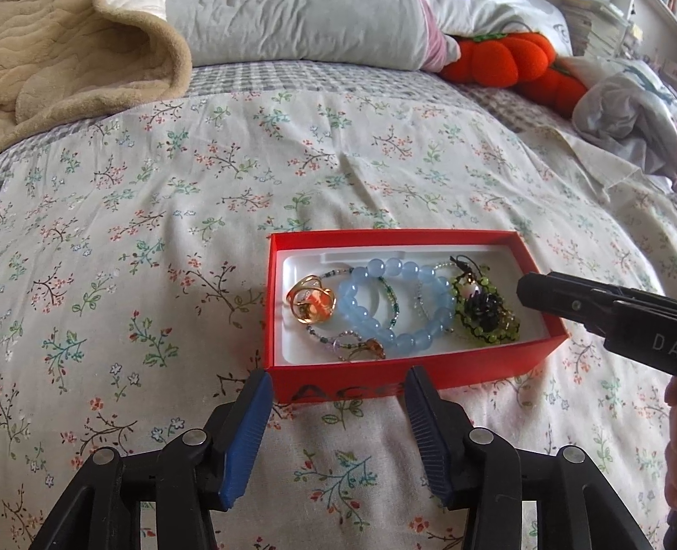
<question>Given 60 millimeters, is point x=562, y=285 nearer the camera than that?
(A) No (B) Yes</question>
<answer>(A)</answer>
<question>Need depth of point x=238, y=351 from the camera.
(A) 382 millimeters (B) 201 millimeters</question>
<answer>(B)</answer>
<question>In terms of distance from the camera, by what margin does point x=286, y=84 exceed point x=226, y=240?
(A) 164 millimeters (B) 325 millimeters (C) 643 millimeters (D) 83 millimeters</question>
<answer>(A)</answer>
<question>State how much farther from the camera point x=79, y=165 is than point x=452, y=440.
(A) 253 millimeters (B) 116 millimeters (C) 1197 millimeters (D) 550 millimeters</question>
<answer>(A)</answer>
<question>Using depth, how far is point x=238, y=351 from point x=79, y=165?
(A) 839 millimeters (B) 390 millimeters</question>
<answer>(B)</answer>
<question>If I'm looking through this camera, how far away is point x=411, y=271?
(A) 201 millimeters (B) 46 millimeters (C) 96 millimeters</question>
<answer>(A)</answer>
